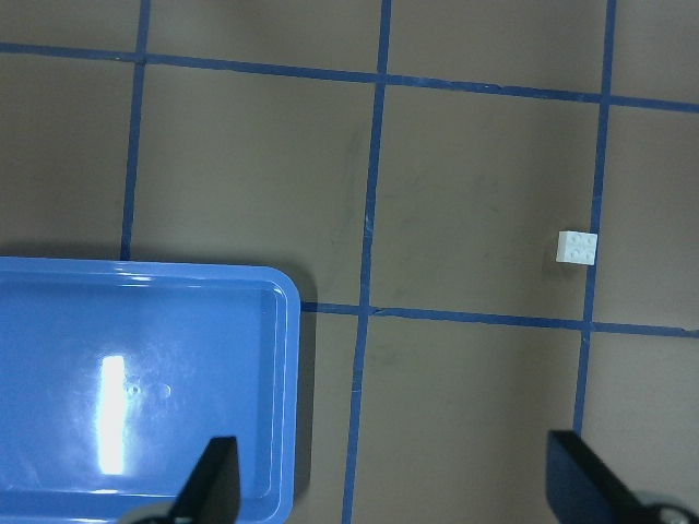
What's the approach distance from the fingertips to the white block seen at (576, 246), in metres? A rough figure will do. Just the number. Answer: 0.37
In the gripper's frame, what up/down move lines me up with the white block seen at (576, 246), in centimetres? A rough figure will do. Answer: up 3
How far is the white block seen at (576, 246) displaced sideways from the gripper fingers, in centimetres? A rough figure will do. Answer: right 22
